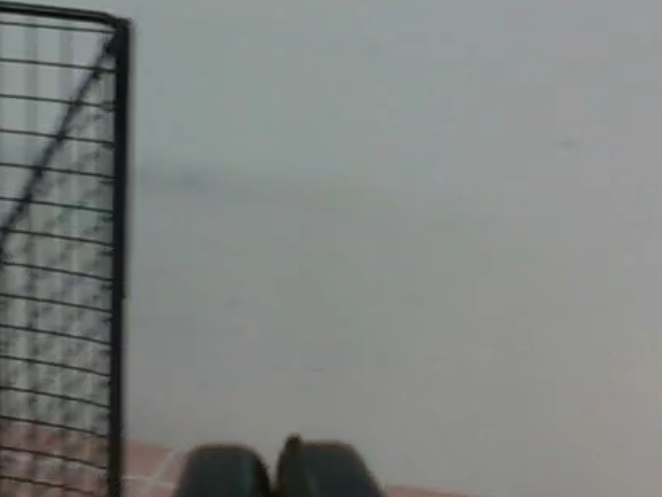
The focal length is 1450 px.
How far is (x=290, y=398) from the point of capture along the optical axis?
2.054 feet

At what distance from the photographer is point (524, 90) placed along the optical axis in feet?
1.80

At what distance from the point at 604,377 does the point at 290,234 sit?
0.14 metres

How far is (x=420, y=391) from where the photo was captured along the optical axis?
0.61 meters

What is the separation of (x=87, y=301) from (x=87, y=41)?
10.8 centimetres

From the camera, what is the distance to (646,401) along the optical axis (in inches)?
23.34

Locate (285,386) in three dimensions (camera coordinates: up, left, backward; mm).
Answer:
(-59, 20, -624)

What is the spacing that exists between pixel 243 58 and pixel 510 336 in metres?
0.15

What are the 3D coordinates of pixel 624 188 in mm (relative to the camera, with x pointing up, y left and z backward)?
(23, -109, -559)

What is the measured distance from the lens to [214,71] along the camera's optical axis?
57.2 centimetres

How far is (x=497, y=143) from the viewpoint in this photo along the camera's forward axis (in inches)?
22.08

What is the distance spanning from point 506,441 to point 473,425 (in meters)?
0.01

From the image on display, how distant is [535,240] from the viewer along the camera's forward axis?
57.5cm

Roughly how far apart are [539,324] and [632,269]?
0.141 ft

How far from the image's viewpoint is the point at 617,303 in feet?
1.90

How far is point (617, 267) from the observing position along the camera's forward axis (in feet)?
1.88

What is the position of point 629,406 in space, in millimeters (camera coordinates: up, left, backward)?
(-62, -117, -596)
